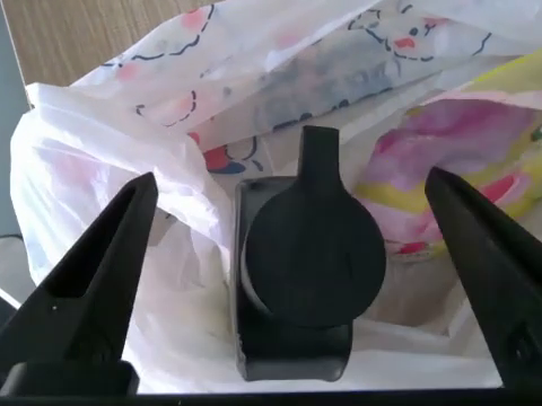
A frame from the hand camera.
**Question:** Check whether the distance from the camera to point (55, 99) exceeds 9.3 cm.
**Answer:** Yes

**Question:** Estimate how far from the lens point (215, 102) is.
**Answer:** 19.4 cm

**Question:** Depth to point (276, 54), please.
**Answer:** 19.5 cm

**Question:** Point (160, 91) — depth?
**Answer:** 18.1 cm

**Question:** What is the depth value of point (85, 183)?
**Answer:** 16.7 cm

